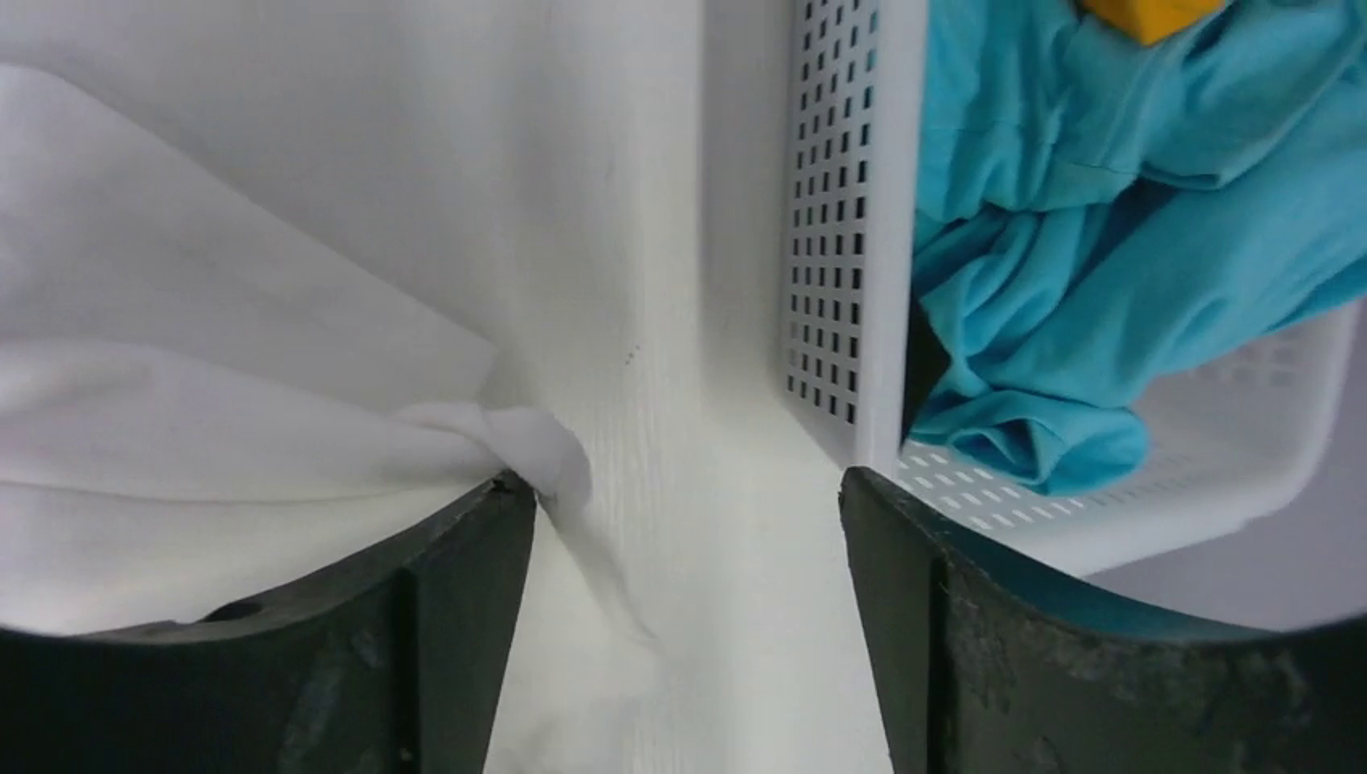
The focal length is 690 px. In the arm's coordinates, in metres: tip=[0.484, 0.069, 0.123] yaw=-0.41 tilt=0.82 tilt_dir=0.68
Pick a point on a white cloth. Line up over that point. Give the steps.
White cloth: at (229, 439)
Where the gripper would land: (540, 395)
Gap right in the image ≈ -0.101 m
Gap up in the image ≈ -0.006 m
Image right, in the arm's axes = (cos(yaw), sin(yaw)) = (cos(-0.41), sin(-0.41)) = (0.917, -0.399)
Image up, in the arm's axes = (-sin(yaw), cos(yaw)) = (0.399, 0.917)
Move = gap right · image right + gap up · image up = -0.101 · (0.917, -0.399) + (-0.006) · (0.399, 0.917) = (-0.095, 0.035) m
New position = tip + move = (0.484, 0.069) + (-0.095, 0.035) = (0.389, 0.104) m
Distance to move = √((-0.095)² + 0.035²) = 0.101 m
Already lined up (within 0.02 m)? 0.101 ≥ 0.02, so no
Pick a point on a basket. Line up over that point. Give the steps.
Basket: at (1237, 415)
Where the gripper would land: (540, 395)
Gap right in the image ≈ 0.317 m
Gap up in the image ≈ -0.022 m
Image right, in the arm's axes = (cos(yaw), sin(yaw)) = (cos(-0.41), sin(-0.41)) = (0.917, -0.399)
Image up, in the arm's axes = (-sin(yaw), cos(yaw)) = (0.399, 0.917)
Move = gap right · image right + gap up · image up = 0.317 · (0.917, -0.399) + (-0.022) · (0.399, 0.917) = (0.282, -0.147) m
New position = tip + move = (0.484, 0.069) + (0.282, -0.147) = (0.766, -0.078) m
Distance to move = √(0.282² + (-0.147)²) = 0.318 m
Already lined up (within 0.02 m)? 0.318 ≥ 0.02, so no
